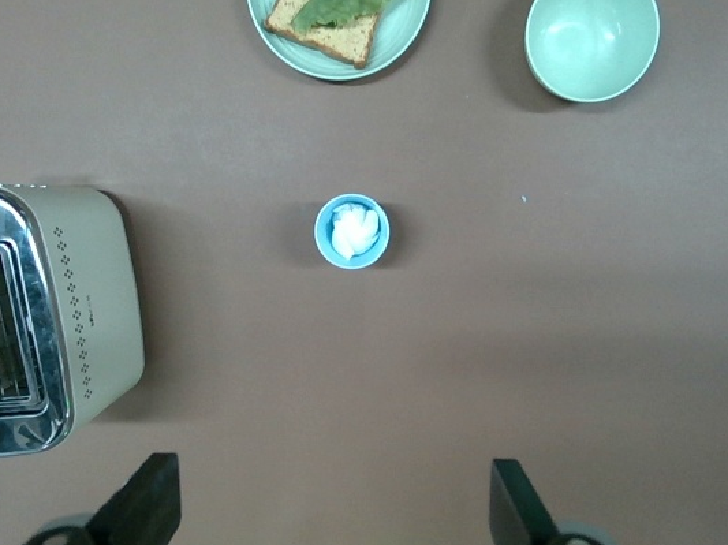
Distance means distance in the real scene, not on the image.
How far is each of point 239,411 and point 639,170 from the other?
566 millimetres

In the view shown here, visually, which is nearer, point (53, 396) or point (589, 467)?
point (53, 396)

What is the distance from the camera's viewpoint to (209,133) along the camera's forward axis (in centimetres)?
62.3

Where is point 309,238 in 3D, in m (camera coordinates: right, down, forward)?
(-0.065, -0.041, 0.637)

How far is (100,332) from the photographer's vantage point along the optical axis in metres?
0.545

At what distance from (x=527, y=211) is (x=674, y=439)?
34.9cm

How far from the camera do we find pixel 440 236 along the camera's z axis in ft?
2.071

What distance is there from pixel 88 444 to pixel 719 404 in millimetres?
808

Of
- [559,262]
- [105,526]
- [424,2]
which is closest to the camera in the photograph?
[105,526]

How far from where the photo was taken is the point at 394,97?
61.0 cm

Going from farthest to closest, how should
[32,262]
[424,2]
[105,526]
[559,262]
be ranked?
[559,262], [424,2], [32,262], [105,526]

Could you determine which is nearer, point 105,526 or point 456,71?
point 105,526

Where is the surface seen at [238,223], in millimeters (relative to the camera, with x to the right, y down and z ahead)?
(-150, -59, 637)

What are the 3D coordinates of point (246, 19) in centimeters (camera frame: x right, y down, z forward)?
(-13.3, -28.5, 60.3)

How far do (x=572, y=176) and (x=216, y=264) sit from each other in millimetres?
435

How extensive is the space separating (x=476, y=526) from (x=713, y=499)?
1.010 feet

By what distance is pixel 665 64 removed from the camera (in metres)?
0.595

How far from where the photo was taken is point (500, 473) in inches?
5.47

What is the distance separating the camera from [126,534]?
0.119 m

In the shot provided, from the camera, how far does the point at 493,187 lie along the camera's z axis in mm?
620

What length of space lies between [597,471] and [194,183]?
618mm

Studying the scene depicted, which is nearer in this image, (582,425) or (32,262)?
(32,262)

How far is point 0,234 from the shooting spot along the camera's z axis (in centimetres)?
46.5
